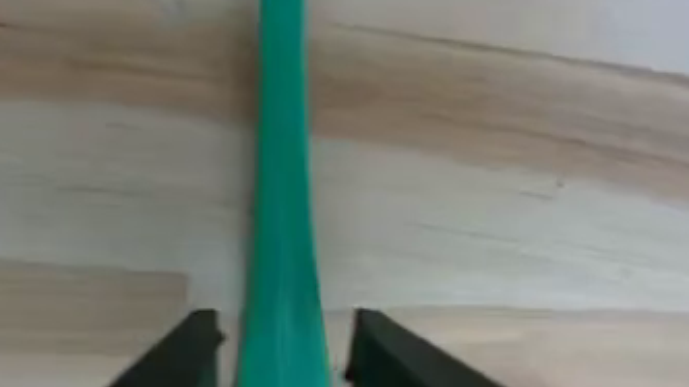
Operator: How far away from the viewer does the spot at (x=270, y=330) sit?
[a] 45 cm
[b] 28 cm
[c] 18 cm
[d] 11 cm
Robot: [d] 11 cm
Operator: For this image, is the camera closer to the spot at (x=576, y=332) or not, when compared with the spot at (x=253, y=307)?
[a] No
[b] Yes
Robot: [a] No
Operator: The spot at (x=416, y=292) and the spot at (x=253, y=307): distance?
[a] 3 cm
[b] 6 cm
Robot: [a] 3 cm
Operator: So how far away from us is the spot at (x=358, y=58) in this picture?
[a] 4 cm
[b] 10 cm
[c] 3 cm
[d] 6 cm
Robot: [b] 10 cm
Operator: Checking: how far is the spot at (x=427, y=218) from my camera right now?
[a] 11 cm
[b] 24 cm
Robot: [a] 11 cm
